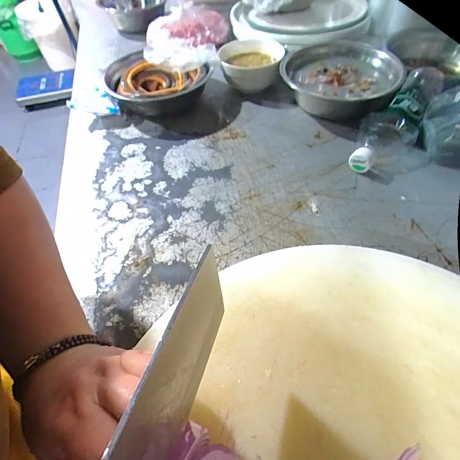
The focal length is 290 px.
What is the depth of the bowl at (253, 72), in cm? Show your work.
Edges: (217, 54), (285, 54)
True size ≈ 13.4 cm
Size in the image = 285 - 217 = 68 px
Distance from the camera = focal length * true size / size in the image = 290 * 13.4 / 68 = 57.1 cm
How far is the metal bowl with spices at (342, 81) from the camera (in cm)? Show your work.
Edges: (287, 85), (405, 69)
True size ≈ 22.2 cm
Size in the image = sqrt((405 - 287)^2 + (85 - 69)^2) = 119 px
Distance from the camera = focal length * true size / size in the image = 290 * 22.2 / 119 = 54.1 cm
